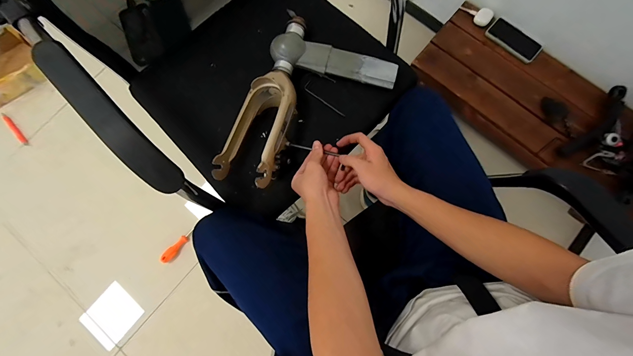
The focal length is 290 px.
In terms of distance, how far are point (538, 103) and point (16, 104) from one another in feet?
6.041

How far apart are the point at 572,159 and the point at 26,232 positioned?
1.814 m

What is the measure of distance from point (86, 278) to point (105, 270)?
5.9cm

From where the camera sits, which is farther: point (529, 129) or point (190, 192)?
point (529, 129)

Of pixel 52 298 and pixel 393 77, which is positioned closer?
pixel 393 77

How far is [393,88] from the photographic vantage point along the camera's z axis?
58.8 cm

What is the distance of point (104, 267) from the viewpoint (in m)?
1.074

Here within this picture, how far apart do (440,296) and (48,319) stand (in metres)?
1.239

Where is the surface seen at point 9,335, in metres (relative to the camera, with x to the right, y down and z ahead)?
(-1.020, 0.523, 0.965)

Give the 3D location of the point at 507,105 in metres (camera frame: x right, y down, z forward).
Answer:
(0.589, -0.224, 0.898)

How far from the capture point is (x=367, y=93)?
589 mm

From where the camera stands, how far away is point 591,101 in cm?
88.2

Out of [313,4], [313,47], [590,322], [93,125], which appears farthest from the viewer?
[313,4]

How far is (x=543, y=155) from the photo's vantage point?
87.4 centimetres

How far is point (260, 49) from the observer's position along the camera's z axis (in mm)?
633

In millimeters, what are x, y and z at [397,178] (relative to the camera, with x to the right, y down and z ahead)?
(132, 0, 473)

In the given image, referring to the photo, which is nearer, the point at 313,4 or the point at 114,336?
the point at 313,4

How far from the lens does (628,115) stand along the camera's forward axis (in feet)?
2.859

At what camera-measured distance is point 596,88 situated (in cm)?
90.4

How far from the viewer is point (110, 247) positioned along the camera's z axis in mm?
1104

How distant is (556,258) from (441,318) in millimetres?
159

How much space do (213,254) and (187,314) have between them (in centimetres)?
58.7

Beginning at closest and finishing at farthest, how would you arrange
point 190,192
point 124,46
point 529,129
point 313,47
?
1. point 190,192
2. point 313,47
3. point 529,129
4. point 124,46
